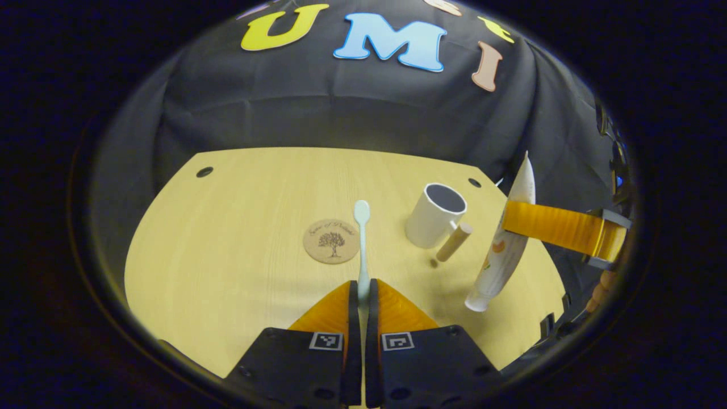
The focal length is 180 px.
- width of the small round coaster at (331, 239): 9.6 cm
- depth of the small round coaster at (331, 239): 30.0 cm
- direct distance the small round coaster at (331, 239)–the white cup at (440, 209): 18.5 cm
